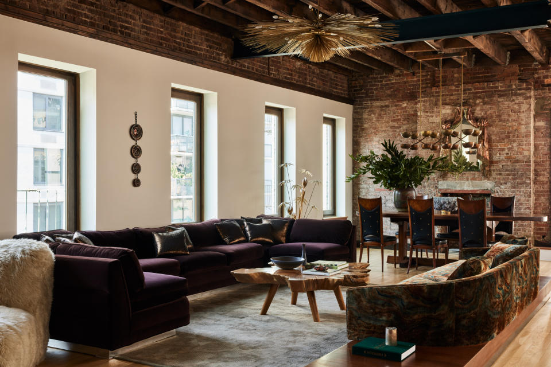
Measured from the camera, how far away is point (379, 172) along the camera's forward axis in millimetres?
8359

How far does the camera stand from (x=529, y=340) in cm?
450

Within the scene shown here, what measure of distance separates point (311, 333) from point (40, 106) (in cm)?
372

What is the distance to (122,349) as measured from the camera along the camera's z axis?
411cm

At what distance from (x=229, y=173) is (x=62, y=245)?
378cm

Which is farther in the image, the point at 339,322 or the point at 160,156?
the point at 160,156

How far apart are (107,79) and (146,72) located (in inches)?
24.4

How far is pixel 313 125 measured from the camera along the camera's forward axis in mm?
10070

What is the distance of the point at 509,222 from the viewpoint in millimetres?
8664

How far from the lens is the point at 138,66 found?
21.7 ft

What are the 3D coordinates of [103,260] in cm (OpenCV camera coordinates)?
(-126, 57, 401)

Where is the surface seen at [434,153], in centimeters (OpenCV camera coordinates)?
(301, -56, 1039)

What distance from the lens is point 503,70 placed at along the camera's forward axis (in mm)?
9820

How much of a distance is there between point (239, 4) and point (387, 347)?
17.2 feet

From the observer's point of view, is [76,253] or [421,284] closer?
[421,284]

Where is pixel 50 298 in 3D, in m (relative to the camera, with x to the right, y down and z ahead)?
(-1.67, 0.86, 4.07)

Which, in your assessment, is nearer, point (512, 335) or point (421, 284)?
point (421, 284)

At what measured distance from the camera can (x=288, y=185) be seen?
9516 mm

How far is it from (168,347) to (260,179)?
15.4 ft

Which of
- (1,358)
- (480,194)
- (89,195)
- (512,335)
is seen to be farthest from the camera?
(480,194)

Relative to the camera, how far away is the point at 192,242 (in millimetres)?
6590

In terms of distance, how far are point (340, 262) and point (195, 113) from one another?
347 centimetres

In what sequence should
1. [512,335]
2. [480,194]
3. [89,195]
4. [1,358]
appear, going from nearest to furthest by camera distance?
1. [1,358]
2. [512,335]
3. [89,195]
4. [480,194]
